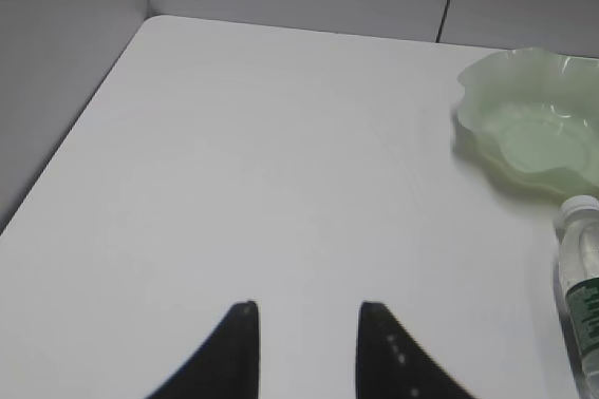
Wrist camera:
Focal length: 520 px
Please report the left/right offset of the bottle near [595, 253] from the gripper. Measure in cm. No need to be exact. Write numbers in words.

right twenty-two centimetres

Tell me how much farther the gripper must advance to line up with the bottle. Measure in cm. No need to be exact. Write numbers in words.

twenty-five centimetres

